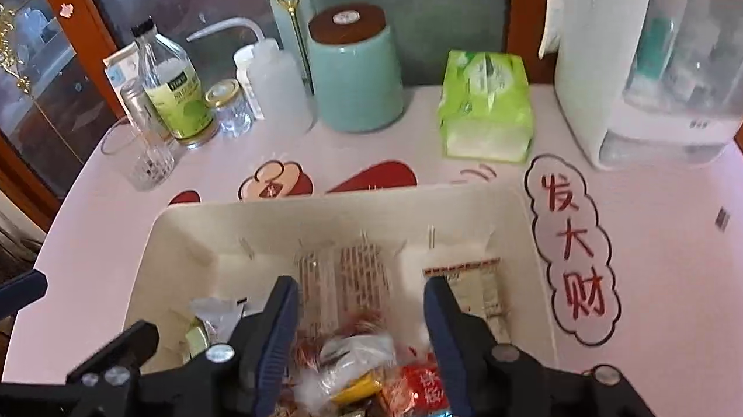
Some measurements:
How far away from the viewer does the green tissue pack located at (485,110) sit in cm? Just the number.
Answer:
34.6
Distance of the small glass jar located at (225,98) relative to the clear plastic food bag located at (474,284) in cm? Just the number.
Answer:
37.3
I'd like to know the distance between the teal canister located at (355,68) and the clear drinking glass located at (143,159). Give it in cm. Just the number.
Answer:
32.4
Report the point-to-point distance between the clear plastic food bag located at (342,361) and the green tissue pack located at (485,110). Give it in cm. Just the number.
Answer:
27.4
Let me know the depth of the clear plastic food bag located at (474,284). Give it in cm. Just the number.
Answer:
28.4
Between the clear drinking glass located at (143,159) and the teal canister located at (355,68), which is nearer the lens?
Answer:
teal canister
